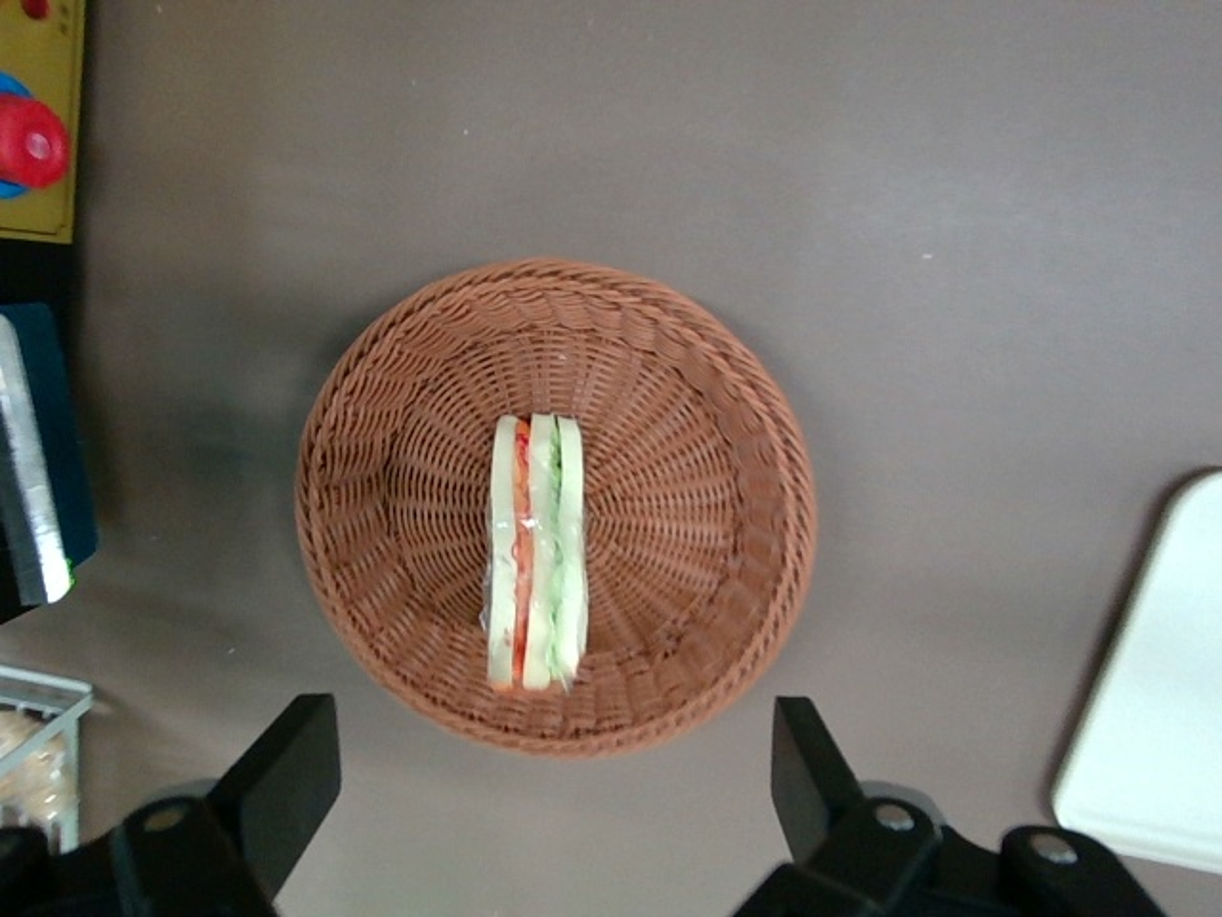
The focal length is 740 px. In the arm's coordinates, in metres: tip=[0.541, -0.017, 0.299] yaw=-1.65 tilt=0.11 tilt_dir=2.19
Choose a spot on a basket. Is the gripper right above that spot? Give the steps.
Basket: at (707, 423)
Where the gripper would land: (633, 444)
Offset right in the picture ≈ 0.043 m
Offset up in the picture ≈ 0.011 m
Picture right, in the arm's axes = (cos(yaw), sin(yaw)) = (cos(-1.65), sin(-1.65)) = (-0.079, -0.997)
Picture up, in the arm's axes = (-sin(yaw), cos(yaw)) = (0.997, -0.079)
Move = offset right * picture right + offset up * picture up = 0.043 * (-0.079, -0.997) + 0.011 * (0.997, -0.079) = (0.008, -0.044) m
Target = tip + move = (0.541, -0.017) + (0.008, -0.044) = (0.549, -0.061) m
Distance to move = sqrt(0.008^2 + (-0.044)^2) = 0.045 m
Lined up (within 0.02 m)? 0.045 >= 0.02, so no
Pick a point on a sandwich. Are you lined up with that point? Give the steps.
Sandwich: at (531, 554)
Where the gripper would land: (633, 444)
Offset right in the picture ≈ -0.050 m
Offset up in the picture ≈ -0.045 m
Picture right, in the arm's axes = (cos(yaw), sin(yaw)) = (cos(-1.65), sin(-1.65)) = (-0.079, -0.997)
Picture up, in the arm's axes = (-sin(yaw), cos(yaw)) = (0.997, -0.079)
Move = offset right * picture right + offset up * picture up = -0.050 * (-0.079, -0.997) + (-0.045) * (0.997, -0.079) = (-0.041, 0.053) m
Target = tip + move = (0.541, -0.017) + (-0.041, 0.053) = (0.500, 0.036) m
Distance to move = sqrt((-0.041)^2 + 0.053^2) = 0.067 m
Lined up (within 0.02 m)? 0.067 >= 0.02, so no
